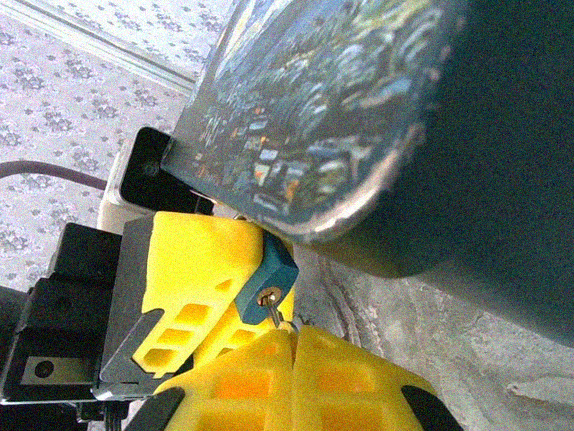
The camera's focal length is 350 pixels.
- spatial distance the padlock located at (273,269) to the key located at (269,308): 1.3 centimetres
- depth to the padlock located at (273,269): 9.9 centimetres
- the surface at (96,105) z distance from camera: 67.7 centimetres
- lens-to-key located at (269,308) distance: 10.4 centimetres
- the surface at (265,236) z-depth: 10.5 centimetres
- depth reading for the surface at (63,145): 64.3 centimetres
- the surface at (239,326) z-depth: 11.3 centimetres
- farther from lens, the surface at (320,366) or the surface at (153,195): the surface at (153,195)
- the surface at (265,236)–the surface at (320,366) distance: 4.4 centimetres
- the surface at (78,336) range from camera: 12.5 centimetres
